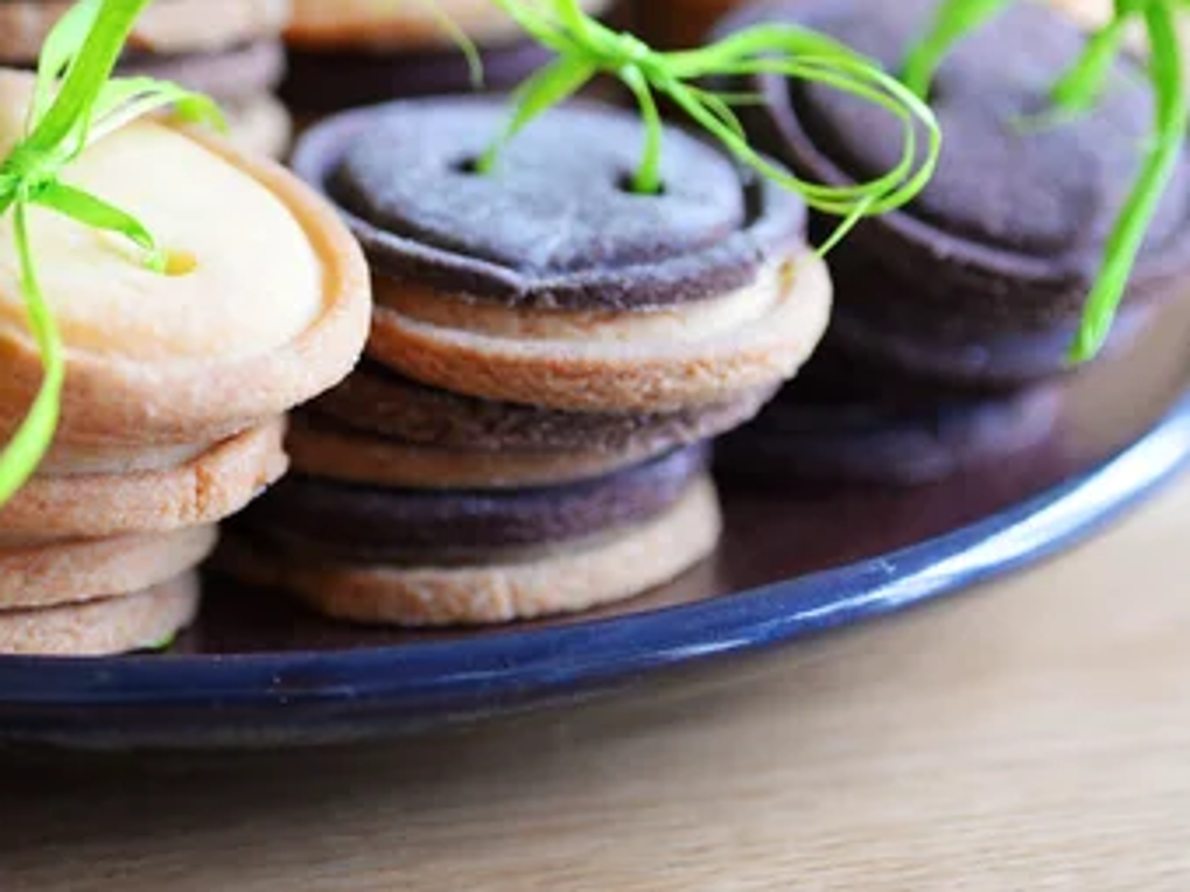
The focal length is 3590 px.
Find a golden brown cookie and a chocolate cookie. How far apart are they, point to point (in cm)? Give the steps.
Golden brown cookie: pixel (26, 512), depth ≈ 33.7 cm
Chocolate cookie: pixel (547, 208), depth ≈ 37.2 cm
Gap across the image ≈ 5.9 cm
Depth gap = 37.2 - 33.7 = 3.5 cm
Straight-line distance = √(gap across the image² + depth gap²) = √(5.9² + 3.5²) = 6.9 cm
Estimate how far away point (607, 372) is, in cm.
35.6
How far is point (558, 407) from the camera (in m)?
0.359
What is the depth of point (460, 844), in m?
0.362
